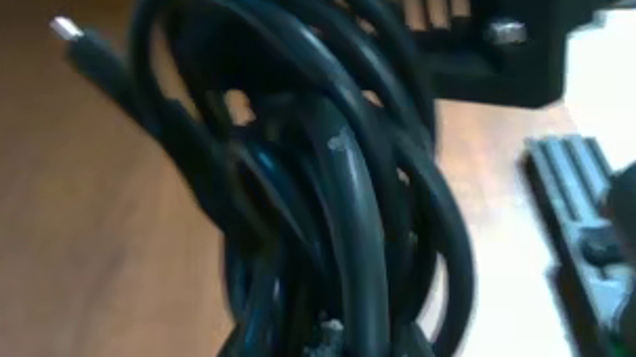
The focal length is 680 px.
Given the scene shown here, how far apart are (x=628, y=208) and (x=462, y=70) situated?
0.23 meters

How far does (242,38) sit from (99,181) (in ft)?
1.60

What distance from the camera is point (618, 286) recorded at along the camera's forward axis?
1.423 ft

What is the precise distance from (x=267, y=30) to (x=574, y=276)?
0.40 metres

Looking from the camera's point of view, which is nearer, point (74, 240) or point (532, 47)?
point (532, 47)

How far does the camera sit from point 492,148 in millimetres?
575

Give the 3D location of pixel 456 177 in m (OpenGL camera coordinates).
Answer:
(0.114, 0.001, -0.554)

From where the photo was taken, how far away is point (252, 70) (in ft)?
0.42

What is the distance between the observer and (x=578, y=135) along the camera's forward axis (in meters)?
0.55

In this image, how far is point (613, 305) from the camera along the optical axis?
424mm

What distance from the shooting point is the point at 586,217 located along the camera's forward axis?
482 millimetres

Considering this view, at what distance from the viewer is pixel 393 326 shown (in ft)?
0.31

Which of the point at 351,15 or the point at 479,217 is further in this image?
the point at 479,217

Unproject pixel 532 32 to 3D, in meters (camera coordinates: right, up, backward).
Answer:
(0.043, 0.029, -0.131)

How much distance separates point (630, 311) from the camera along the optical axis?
38.5cm

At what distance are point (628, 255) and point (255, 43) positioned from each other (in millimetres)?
279

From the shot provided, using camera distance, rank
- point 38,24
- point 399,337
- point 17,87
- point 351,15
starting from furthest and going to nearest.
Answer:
point 38,24, point 17,87, point 351,15, point 399,337
